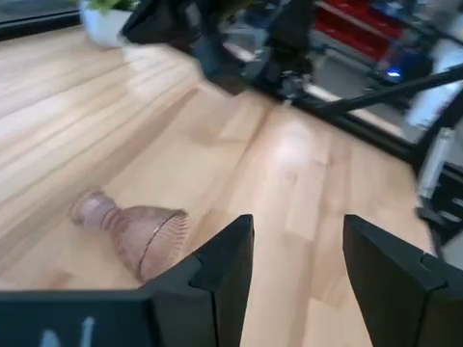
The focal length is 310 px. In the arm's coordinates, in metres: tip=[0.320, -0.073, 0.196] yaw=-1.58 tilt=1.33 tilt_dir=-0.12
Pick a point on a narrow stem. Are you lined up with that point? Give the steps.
Narrow stem: at (95, 208)
Where the gripper would land if lowered straight down: below the picture
Error right in the picture ≈ -0.113 m
Error up in the picture ≈ 0.146 m
Picture right, in the arm's axes = (cos(yaw), sin(yaw)) = (cos(-1.58), sin(-1.58)) = (-0.009, -1.000)
Picture up, in the arm's axes = (-sin(yaw), cos(yaw)) = (1.000, -0.009)
Move = error right × picture right + error up × picture up = -0.113 × (-0.009, -1.000) + 0.146 × (1.000, -0.009) = (0.147, 0.112) m
Target = tip + move = (0.320, -0.073) + (0.147, 0.112) = (0.467, 0.039) m
Length of the move = √(0.147² + 0.112²) = 0.185 m
Lined up (within 0.02 m)? 0.185 ≥ 0.02, so no
